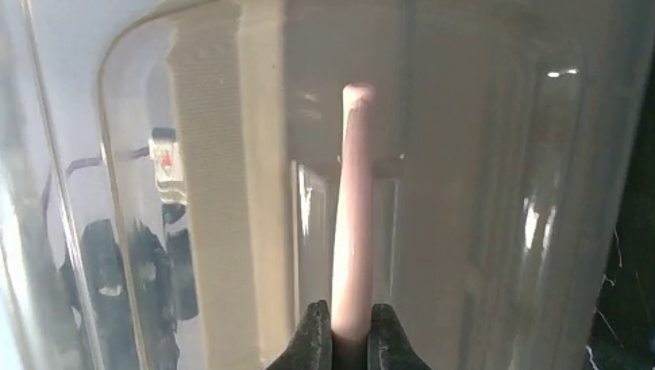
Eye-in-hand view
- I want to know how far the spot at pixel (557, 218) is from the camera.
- ~39.0 centimetres
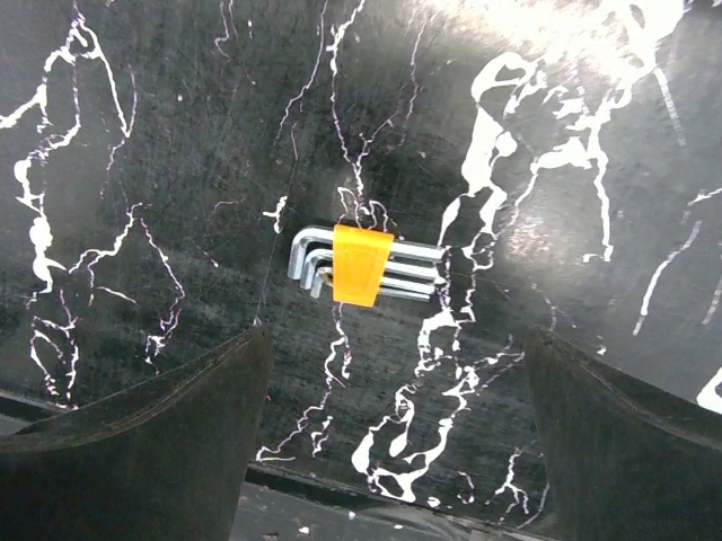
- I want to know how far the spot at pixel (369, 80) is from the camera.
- ~17.5 centimetres
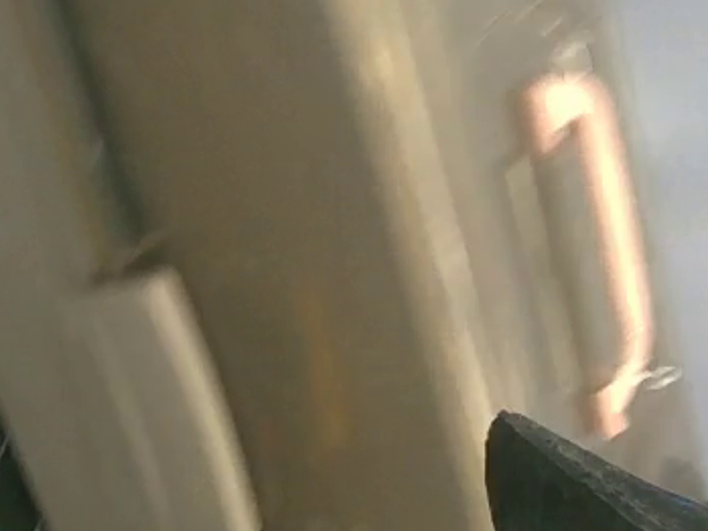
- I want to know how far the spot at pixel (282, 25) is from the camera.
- ~23.9 centimetres
